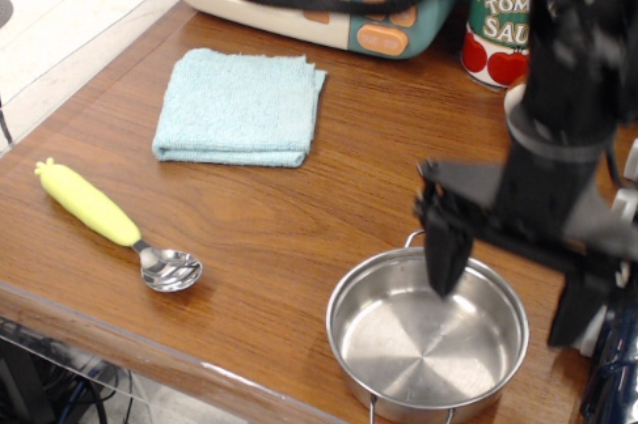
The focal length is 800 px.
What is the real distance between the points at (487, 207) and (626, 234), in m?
0.055
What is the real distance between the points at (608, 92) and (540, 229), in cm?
6.7
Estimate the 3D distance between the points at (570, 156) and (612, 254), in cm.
5.4
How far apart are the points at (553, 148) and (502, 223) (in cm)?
6.7
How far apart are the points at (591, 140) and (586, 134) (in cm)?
0.8
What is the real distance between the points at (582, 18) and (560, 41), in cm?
1.8
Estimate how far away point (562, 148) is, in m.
0.282
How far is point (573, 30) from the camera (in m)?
0.273
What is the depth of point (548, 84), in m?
0.276
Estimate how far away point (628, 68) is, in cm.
24.9
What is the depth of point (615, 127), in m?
0.290
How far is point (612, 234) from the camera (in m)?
0.315
